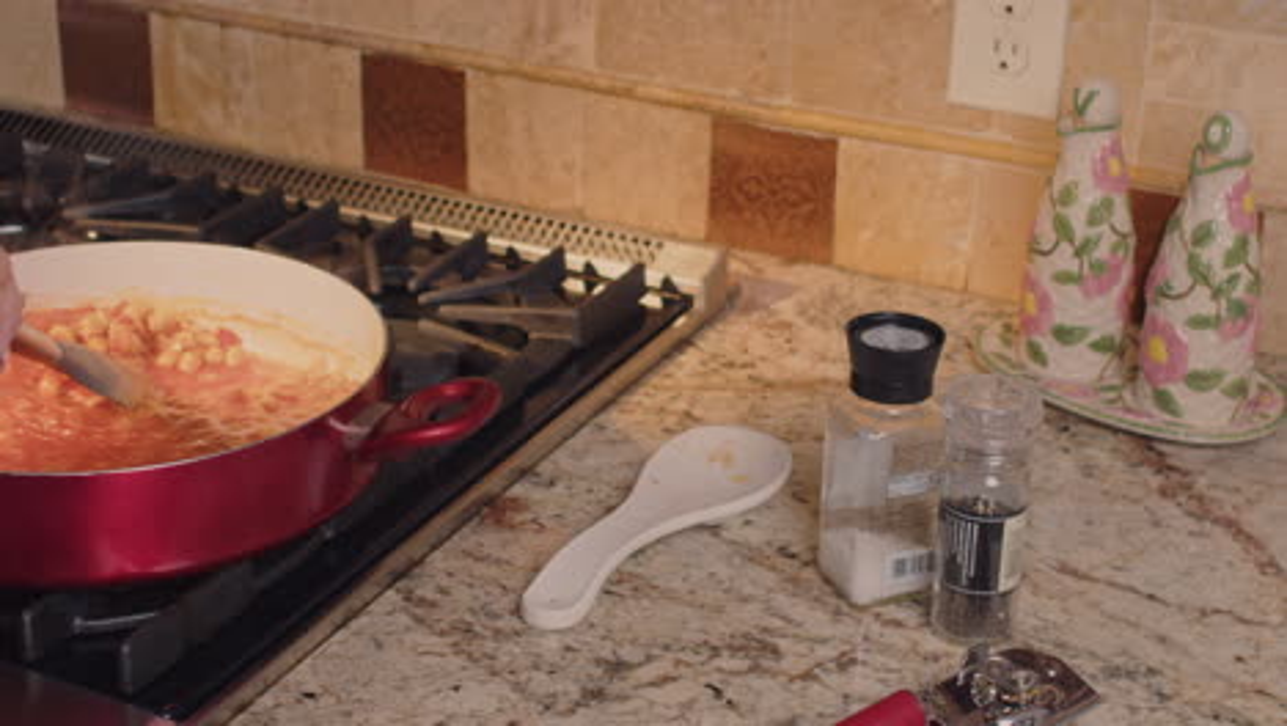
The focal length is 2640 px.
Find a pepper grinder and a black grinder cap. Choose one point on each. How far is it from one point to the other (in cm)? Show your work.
Pepper grinder: pixel (983, 504), depth ≈ 135.1 cm
Black grinder cap: pixel (895, 356), depth ≈ 134.2 cm
Gap across the image ≈ 8.9 cm
Depth gap = 135.1 - 134.2 = 0.9 cm
Total distance = √(gap across the image² + depth gap²) = √(8.9² + 0.9²) = 8.9 cm
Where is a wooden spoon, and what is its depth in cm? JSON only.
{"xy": [83, 367], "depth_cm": 140.8}
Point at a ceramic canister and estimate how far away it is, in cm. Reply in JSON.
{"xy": [1205, 290], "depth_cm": 152.0}
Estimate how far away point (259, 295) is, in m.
1.597
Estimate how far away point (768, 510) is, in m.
1.484
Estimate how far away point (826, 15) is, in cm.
173.8
